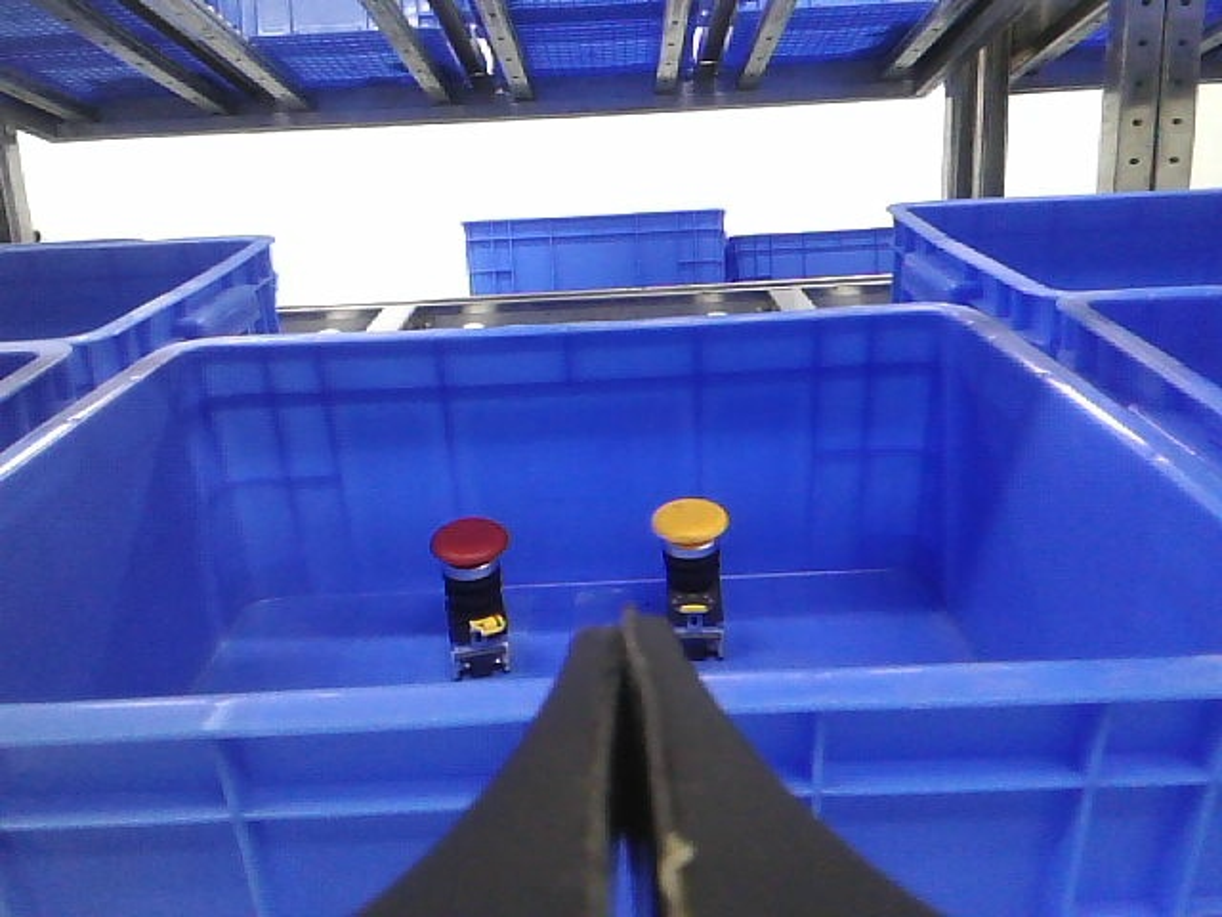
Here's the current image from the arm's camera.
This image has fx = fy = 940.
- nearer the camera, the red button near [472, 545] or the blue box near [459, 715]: blue box
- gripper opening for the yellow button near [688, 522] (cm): 3.8
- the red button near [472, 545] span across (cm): 3.9
